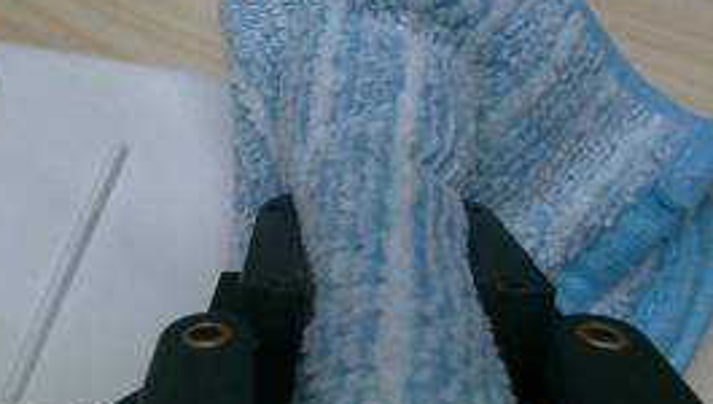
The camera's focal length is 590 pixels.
**Estimate the true distance between the bunched blue striped cloth near <447, 152> and the spot at <356, 187>.**
approx 17 millimeters

**What depth would a depth sensor at the camera report for the spot at <566, 133>?**
Around 105 millimeters.

**Find the depth of the bunched blue striped cloth near <447, 152>.**
Roughly 90 millimeters.

**Do you think the spot at <200, 6> or the spot at <356, 187> is closer to the camera?**
The spot at <356, 187> is closer to the camera.

**Out of the spot at <348, 130> and the spot at <36, 95>, which one is the farther away?**
The spot at <36, 95> is the farther one.

**Say the depth of the spot at <162, 359>.**
Somewhere near 62 millimeters.

**Camera-to-spot at <351, 284> range?**
Estimated at 71 millimeters.

